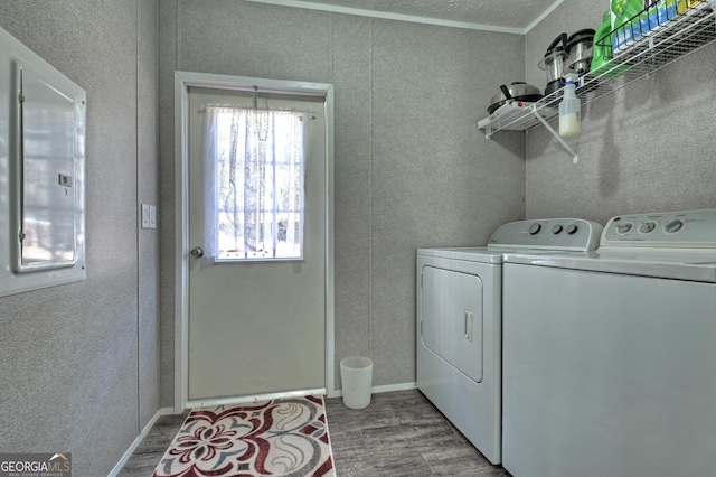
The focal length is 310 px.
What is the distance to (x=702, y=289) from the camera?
0.69 metres

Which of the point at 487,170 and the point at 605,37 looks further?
the point at 487,170

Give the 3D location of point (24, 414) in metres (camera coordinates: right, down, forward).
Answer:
(-0.90, 0.47, 0.83)

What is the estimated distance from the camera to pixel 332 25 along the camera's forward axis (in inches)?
75.9

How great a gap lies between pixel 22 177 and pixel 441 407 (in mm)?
1970

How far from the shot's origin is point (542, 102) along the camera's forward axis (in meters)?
1.70

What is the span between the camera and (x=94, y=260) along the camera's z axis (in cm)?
116

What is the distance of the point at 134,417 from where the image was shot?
57.6 inches

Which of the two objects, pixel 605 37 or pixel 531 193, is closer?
pixel 605 37

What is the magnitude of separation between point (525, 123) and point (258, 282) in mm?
2008

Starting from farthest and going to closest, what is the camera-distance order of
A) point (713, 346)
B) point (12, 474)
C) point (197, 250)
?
1. point (197, 250)
2. point (12, 474)
3. point (713, 346)

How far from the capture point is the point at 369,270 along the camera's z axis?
6.55ft

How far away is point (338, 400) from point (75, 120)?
1.85 m

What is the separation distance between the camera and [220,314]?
1884 mm

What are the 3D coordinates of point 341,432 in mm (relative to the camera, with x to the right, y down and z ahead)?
(-84, 1010, 1603)

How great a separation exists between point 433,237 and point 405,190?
371mm

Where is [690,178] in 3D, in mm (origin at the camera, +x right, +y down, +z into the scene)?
(1365, -245, 1263)

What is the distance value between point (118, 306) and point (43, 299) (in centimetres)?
44

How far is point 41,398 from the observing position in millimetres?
891

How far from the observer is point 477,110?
214 centimetres

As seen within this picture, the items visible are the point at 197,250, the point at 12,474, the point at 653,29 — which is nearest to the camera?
the point at 12,474

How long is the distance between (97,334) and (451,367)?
1.57 meters
